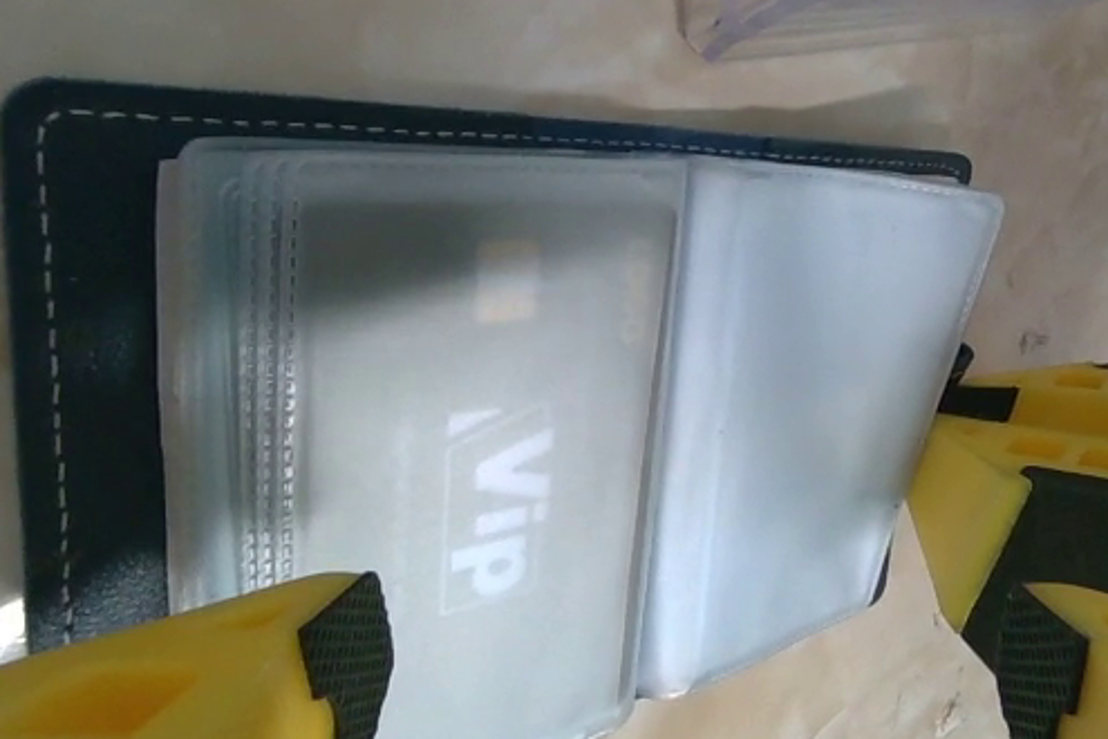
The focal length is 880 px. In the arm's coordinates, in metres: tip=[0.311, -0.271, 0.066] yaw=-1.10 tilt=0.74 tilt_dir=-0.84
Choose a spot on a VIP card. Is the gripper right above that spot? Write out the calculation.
VIP card: at (502, 496)
Going straight down, the gripper lands at: (508, 487)
Gap right in the picture ≈ -0.001 m
Gap up in the picture ≈ -0.002 m
Picture right, in the arm's axes = (cos(yaw), sin(yaw)) = (cos(-1.10), sin(-1.10)) = (0.454, -0.891)
Picture up, in the arm's axes = (-sin(yaw), cos(yaw)) = (0.891, 0.454)
Move = gap right × picture right + gap up × picture up = -0.001 × (0.454, -0.891) + (-0.002) × (0.891, 0.454) = (-0.002, 0.000) m
Target = tip + move = (0.311, -0.271) + (-0.002, 0.000) = (0.309, -0.271) m
Distance to move = √((-0.002)² + 0.000²) = 0.002 m
Lined up (within 0.02 m)? 0.002 < 0.02, so yes
